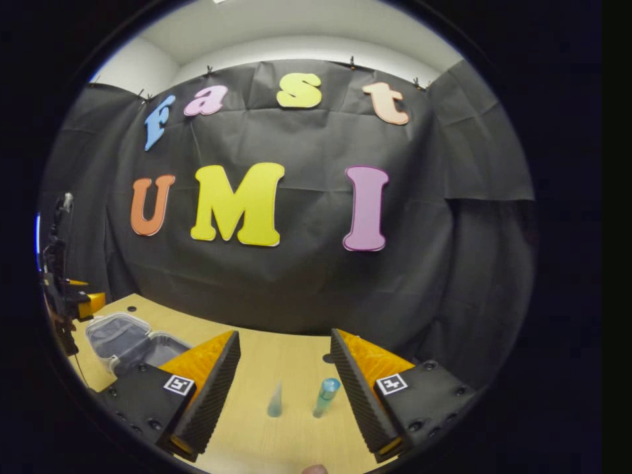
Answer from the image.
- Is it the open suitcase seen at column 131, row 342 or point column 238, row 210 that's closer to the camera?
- the open suitcase seen at column 131, row 342
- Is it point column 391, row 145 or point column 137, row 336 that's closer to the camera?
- point column 137, row 336
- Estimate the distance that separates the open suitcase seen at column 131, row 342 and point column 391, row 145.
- about 51.3 inches
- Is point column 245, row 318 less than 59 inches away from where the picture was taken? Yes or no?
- yes
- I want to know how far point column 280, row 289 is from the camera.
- about 30.0 inches
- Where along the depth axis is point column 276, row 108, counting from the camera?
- about 29.2 inches
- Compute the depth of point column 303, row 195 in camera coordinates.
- about 29.7 inches
